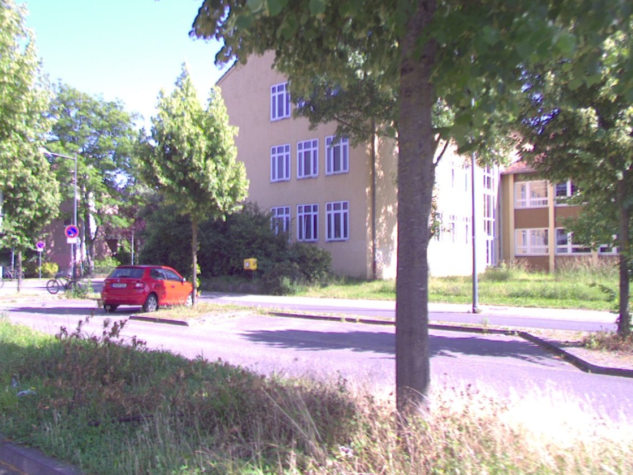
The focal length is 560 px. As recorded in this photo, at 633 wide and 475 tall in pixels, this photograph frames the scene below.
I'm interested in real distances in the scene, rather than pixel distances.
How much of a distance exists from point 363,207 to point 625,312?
20.1 metres

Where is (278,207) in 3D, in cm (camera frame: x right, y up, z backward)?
(-224, 173, -3302)

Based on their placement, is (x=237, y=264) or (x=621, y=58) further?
(x=237, y=264)

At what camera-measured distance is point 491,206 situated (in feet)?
145

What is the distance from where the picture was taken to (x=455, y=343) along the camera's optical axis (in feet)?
36.0

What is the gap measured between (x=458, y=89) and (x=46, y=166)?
23.7 m

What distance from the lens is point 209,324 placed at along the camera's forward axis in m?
13.7

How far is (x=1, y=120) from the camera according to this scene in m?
10.6

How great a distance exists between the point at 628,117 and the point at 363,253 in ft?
67.2

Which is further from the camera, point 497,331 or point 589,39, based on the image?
point 497,331

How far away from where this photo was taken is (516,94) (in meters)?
3.50

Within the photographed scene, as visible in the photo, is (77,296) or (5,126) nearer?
(5,126)

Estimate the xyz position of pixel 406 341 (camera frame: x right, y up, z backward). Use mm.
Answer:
(1701, -1941, -10990)

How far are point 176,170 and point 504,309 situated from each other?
10.7 metres

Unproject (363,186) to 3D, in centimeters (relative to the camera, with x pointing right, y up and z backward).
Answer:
(235, 258, -2962)

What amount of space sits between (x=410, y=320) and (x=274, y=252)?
12.4 meters

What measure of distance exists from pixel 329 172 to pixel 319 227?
9.61ft

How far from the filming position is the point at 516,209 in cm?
4511

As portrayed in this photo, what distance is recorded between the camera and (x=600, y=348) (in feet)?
30.6

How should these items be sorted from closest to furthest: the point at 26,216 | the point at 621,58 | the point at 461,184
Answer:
the point at 621,58
the point at 26,216
the point at 461,184

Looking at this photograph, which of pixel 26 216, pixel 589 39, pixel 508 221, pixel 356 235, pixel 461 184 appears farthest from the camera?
pixel 508 221

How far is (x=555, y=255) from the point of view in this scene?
4347cm

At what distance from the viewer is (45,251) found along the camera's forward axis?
167ft
